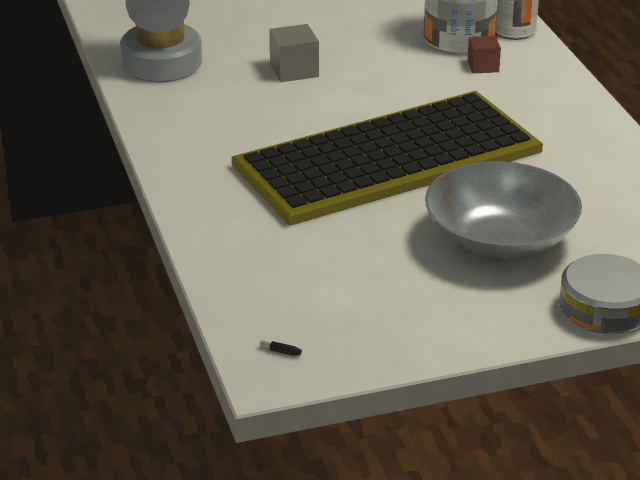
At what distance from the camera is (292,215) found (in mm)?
1682

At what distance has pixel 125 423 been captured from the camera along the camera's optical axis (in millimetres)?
2907

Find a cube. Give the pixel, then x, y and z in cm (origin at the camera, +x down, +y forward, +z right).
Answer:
(484, 54), at (-21.1, 194.0, 18.7)

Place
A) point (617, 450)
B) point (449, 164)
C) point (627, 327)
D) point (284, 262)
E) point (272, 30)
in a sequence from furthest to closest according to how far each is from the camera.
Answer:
point (617, 450) > point (272, 30) > point (449, 164) > point (284, 262) > point (627, 327)

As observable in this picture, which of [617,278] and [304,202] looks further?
[304,202]

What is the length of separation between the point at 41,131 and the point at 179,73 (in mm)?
1457

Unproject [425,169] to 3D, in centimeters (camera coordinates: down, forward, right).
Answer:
(-7.2, 174.9, 10.8)

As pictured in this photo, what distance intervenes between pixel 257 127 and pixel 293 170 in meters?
0.125

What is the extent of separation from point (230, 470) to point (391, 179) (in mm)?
1180

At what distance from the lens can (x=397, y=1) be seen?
2.108 metres

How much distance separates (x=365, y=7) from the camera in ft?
6.870

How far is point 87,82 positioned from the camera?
3309mm

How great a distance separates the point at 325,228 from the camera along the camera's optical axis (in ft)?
5.529

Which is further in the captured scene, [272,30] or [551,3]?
[551,3]

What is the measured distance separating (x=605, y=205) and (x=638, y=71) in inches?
90.88

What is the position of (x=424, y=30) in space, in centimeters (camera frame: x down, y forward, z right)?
(-24.6, 200.6, 12.3)

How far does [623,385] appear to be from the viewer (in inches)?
117.82

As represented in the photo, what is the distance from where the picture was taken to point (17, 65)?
3245mm

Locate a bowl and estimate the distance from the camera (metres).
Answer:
(503, 209), 1.700 metres
